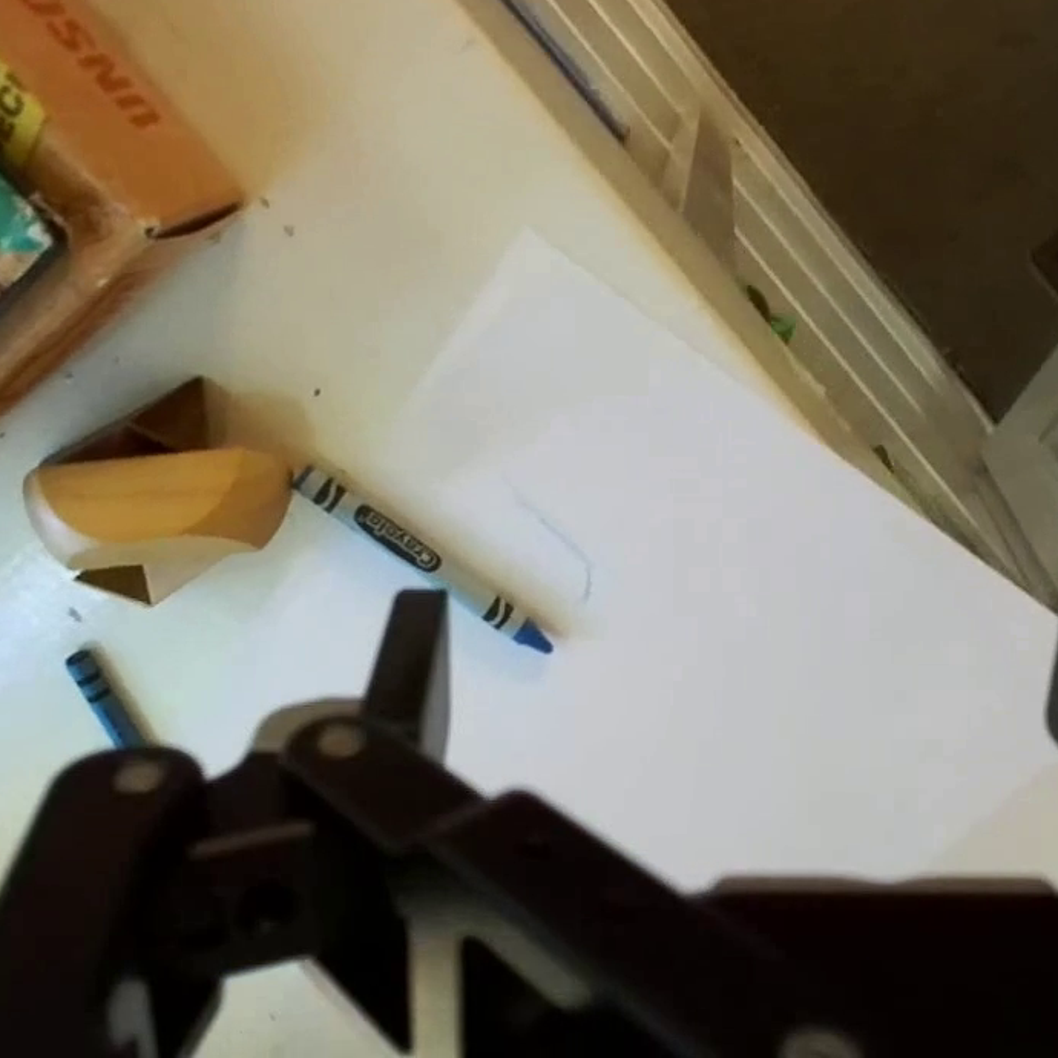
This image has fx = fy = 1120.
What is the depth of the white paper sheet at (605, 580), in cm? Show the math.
Real size ≈ 21.1 cm
Endpoints: (396, 431), (961, 835)
Size in pixels = √((961 − 396)² + (835 − 431)²) = 695 px
Depth = focal length × real size / size in pixels = 1120 × 21.1 / 695 = 34.0 cm
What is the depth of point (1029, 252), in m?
1.291
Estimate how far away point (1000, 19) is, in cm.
119.5
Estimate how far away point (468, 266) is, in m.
0.295
